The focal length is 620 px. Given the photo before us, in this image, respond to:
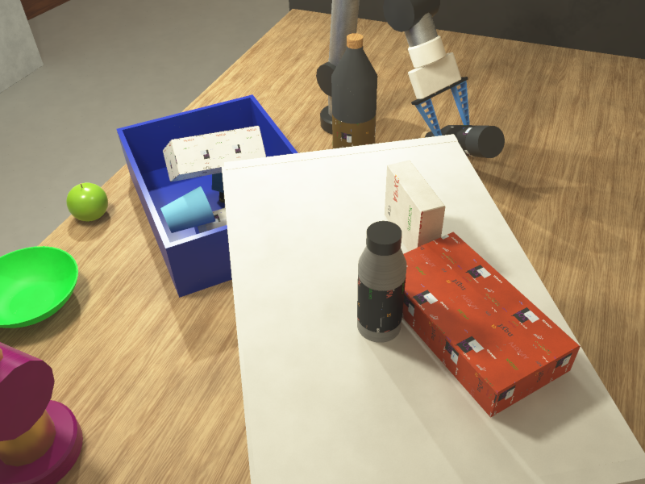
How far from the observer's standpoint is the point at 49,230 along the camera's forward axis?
7.770ft

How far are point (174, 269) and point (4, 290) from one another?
0.322m

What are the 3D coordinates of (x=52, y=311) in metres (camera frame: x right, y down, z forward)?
(-0.446, 0.115, 1.014)

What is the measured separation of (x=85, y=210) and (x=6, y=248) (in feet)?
4.331

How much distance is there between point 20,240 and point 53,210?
191mm

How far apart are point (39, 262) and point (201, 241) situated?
33.0 centimetres

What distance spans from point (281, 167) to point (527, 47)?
4.048 feet

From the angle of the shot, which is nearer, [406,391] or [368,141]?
[406,391]

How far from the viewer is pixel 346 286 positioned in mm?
641

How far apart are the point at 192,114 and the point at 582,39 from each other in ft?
3.654

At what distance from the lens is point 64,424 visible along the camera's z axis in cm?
86.7

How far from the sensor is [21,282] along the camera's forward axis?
43.75 inches

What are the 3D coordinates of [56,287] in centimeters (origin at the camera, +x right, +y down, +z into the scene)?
(-47.6, 8.2, 110.4)

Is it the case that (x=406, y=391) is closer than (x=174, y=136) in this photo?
Yes

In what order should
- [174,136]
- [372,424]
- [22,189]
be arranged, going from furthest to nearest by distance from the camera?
[22,189] > [174,136] > [372,424]

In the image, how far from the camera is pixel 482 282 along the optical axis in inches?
23.21

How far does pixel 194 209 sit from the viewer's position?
42.86 inches

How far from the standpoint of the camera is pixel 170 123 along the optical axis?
1306 millimetres

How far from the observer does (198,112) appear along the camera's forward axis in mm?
1318

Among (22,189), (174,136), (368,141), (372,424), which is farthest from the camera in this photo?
(22,189)

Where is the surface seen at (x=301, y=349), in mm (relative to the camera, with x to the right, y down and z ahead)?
(-19, 102, 583)

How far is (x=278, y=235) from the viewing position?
702 mm

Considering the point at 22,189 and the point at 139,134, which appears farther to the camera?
the point at 22,189
